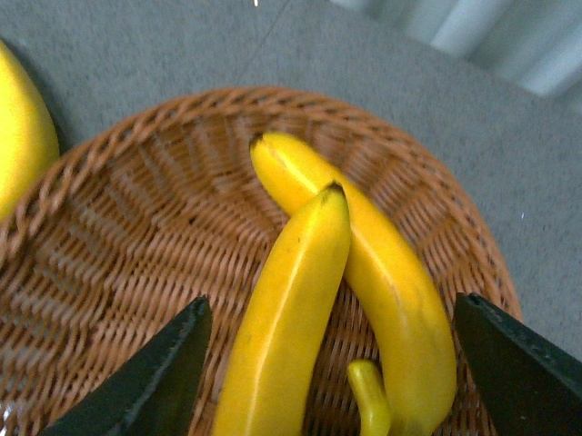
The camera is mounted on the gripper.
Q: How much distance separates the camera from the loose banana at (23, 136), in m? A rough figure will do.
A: 0.20 metres
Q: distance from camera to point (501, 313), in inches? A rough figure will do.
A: 3 inches
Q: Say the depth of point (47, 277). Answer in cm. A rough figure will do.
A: 17 centimetres
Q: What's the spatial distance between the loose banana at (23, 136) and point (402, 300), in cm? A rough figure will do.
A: 23 centimetres
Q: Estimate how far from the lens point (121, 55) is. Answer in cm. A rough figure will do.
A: 29 centimetres
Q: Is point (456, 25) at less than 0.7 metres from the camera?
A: yes
